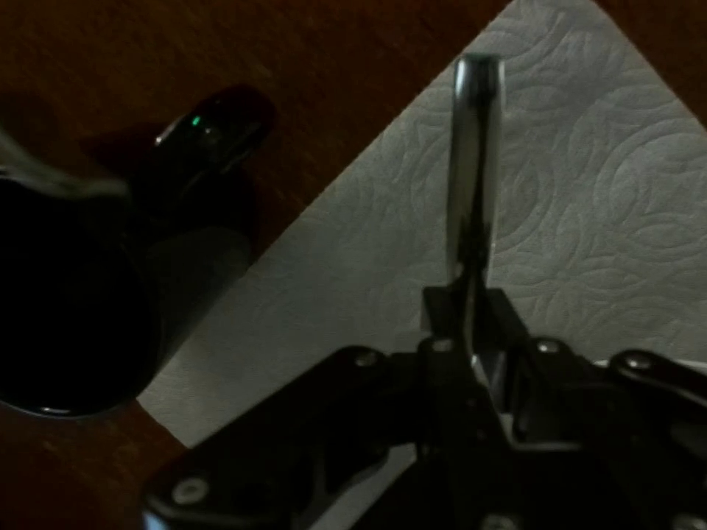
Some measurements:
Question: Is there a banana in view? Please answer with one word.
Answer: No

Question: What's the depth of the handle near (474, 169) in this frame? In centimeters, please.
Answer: 14.8

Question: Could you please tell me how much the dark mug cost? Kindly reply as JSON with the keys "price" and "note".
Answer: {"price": null, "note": "The price of the mug can't be told from the photo."}

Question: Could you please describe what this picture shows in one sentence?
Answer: A black gripper holds a shiny metal object upright over an embossed white paper towel on a brown surface, with a dark mug to the left.

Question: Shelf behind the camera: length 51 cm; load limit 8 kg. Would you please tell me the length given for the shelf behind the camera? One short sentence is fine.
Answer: The shelf's length is given as 51 cm.

